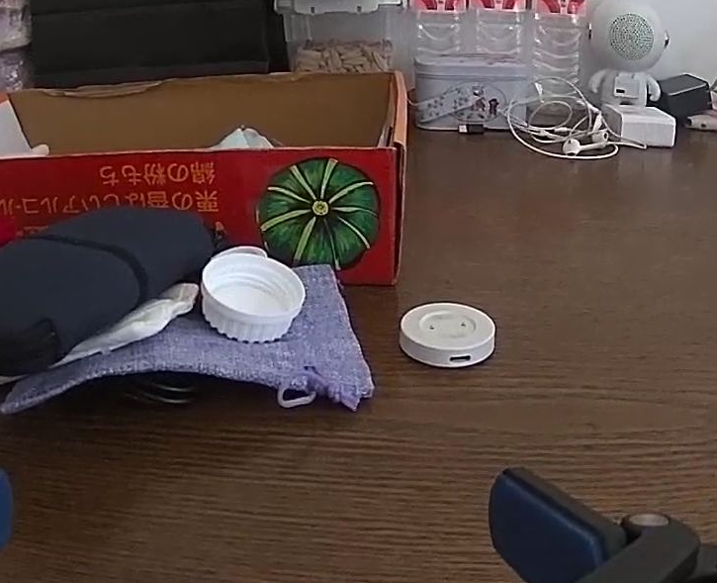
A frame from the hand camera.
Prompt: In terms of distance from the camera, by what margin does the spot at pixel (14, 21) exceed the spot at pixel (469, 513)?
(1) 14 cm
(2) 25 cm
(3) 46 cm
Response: (3) 46 cm

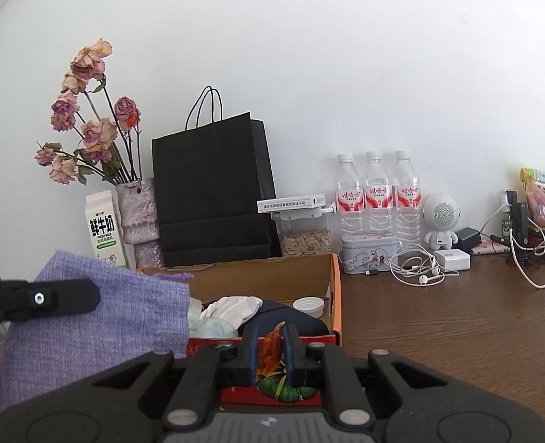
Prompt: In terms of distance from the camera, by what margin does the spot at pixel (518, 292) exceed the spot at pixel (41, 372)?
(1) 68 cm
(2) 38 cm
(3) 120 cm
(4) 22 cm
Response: (4) 22 cm

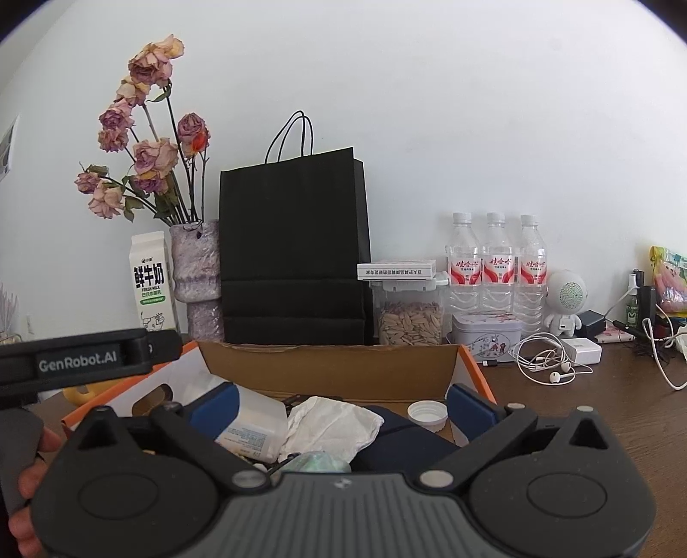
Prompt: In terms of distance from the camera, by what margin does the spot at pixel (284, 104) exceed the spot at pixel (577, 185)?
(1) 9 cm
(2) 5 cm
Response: (1) 9 cm

